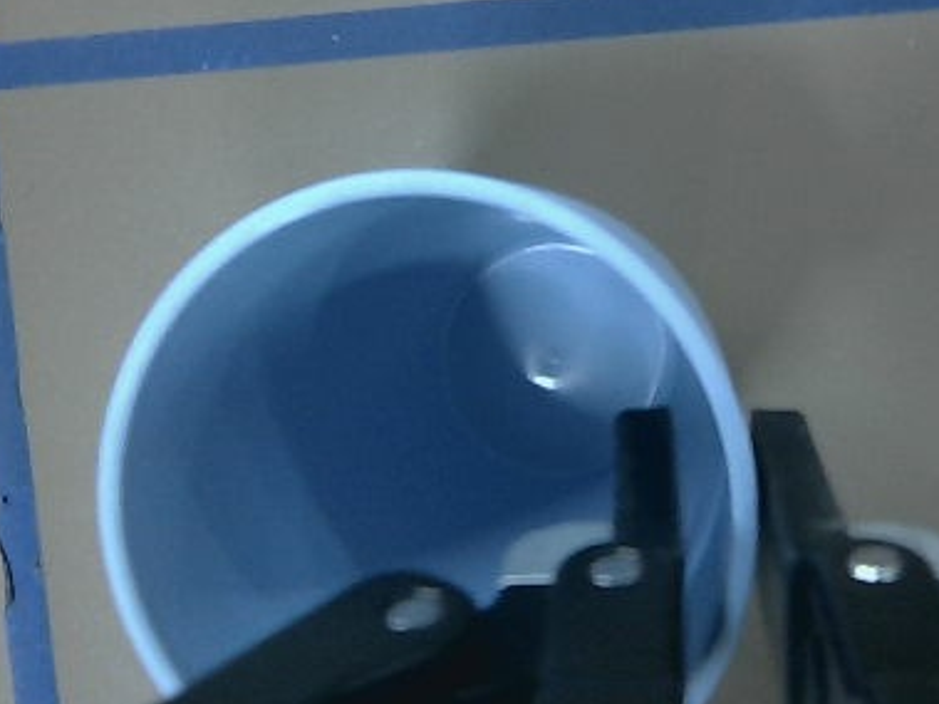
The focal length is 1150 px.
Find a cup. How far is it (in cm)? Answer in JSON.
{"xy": [387, 375], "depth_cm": 21.5}
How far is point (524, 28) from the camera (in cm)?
22.9
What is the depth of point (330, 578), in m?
0.18
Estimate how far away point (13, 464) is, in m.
0.24
